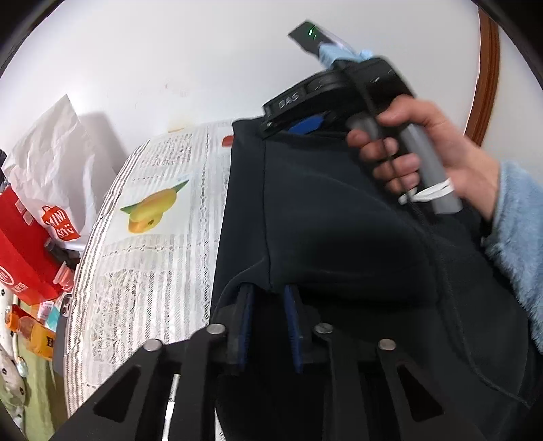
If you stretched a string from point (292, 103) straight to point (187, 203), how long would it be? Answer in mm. 134 mm
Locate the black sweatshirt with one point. (339, 237)
